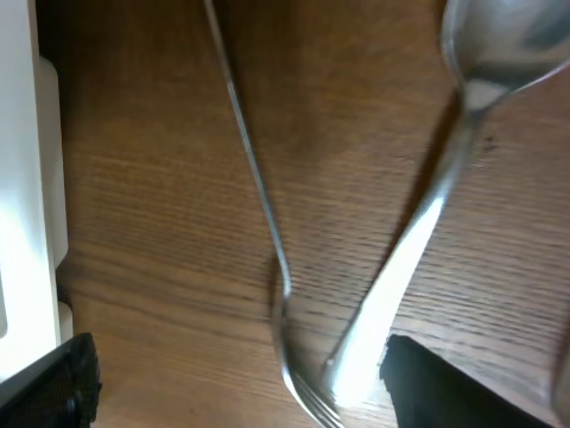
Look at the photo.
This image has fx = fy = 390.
Relative to the gripper, the spoon seen at (x=513, y=41) is on the right.
Along the gripper's pointing direction, the spoon seen at (x=513, y=41) lies ahead of the fingertips by 2 in.
